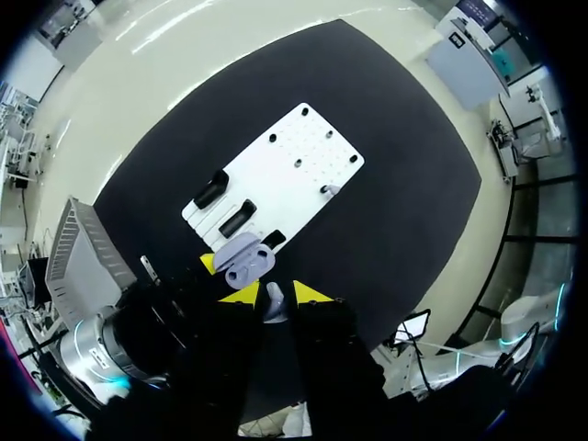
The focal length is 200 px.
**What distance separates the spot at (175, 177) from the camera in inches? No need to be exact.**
12 inches

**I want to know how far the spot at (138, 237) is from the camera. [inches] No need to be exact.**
11 inches

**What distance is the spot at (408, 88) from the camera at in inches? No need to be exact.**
14 inches

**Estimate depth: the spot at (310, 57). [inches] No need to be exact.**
13 inches

